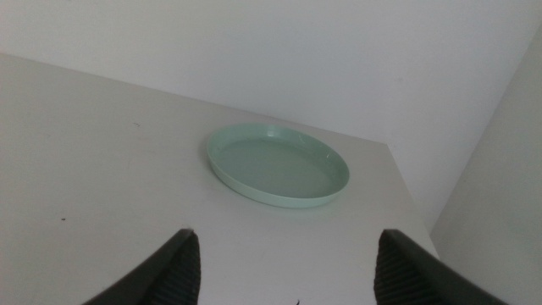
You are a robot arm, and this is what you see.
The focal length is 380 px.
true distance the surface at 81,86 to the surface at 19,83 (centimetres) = 8.2
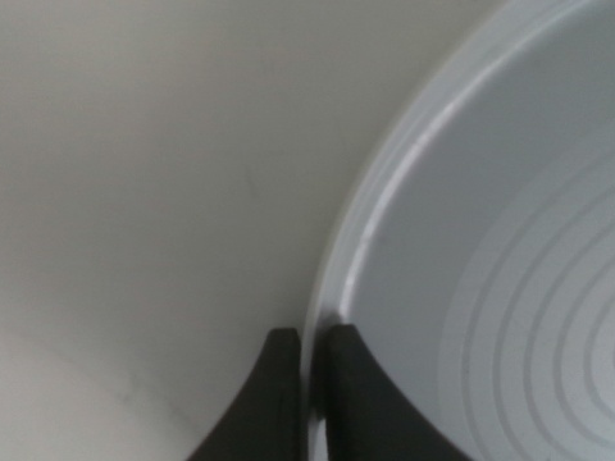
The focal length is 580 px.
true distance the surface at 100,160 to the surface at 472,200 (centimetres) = 7.1
